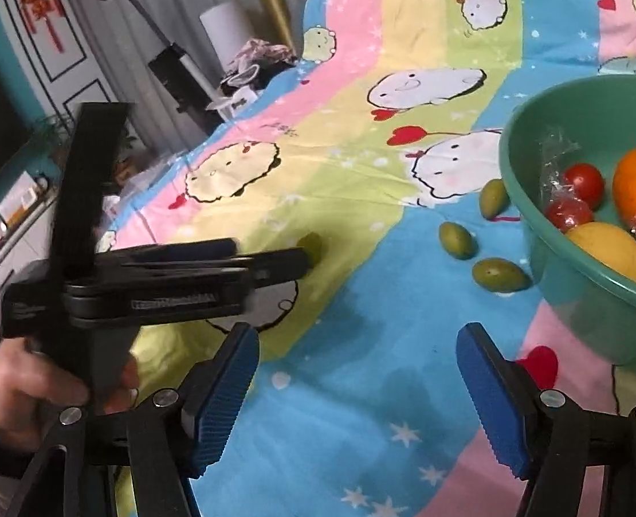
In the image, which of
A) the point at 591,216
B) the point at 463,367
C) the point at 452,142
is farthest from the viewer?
the point at 452,142

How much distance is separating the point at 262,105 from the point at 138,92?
180.9cm

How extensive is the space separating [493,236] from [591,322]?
110mm

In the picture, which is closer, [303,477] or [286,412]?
[303,477]

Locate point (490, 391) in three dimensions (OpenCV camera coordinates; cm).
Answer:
(4.5, 3.6, 8.2)

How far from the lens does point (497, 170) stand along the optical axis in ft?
0.811

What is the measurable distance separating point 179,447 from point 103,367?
0.337 feet

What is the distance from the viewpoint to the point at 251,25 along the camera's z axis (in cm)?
105.4

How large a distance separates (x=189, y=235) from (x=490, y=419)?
35.2 cm

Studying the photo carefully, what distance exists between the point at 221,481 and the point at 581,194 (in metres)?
0.270

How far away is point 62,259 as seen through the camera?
0.123 metres

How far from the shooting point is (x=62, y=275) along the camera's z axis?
12.3 cm

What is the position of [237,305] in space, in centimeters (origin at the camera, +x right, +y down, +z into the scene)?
(-3.3, 1.9, 14.3)

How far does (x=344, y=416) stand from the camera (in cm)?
16.2

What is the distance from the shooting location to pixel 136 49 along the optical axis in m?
1.549

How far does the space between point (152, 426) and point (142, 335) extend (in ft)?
0.766

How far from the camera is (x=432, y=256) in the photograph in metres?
0.218

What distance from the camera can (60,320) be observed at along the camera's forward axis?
12.2cm

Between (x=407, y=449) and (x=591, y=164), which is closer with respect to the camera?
(x=407, y=449)

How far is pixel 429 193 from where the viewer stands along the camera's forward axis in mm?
263

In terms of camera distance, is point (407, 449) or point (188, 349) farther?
point (188, 349)

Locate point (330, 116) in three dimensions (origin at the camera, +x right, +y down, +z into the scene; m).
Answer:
(0.015, -0.188, 0.444)

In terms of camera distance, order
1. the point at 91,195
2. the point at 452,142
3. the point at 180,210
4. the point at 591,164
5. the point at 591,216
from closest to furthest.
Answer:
the point at 91,195 → the point at 591,216 → the point at 591,164 → the point at 452,142 → the point at 180,210
